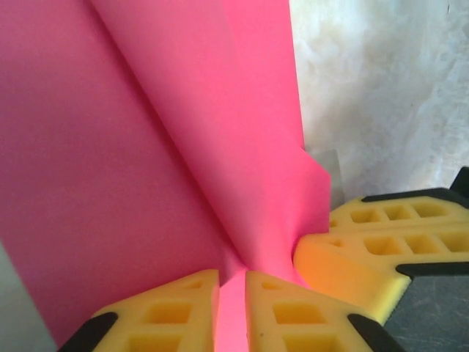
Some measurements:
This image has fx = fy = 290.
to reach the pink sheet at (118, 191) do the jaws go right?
no

